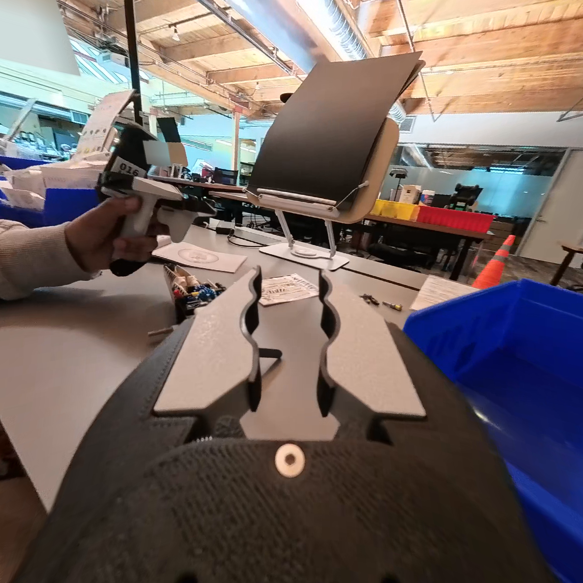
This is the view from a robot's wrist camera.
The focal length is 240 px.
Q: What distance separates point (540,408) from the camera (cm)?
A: 25 centimeters
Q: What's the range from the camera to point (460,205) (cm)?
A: 188 centimeters
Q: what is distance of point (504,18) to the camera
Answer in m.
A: 3.41 meters
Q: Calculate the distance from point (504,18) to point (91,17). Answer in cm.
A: 671 centimeters
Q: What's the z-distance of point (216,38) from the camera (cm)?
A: 484 centimeters
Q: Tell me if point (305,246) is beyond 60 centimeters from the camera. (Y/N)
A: Y
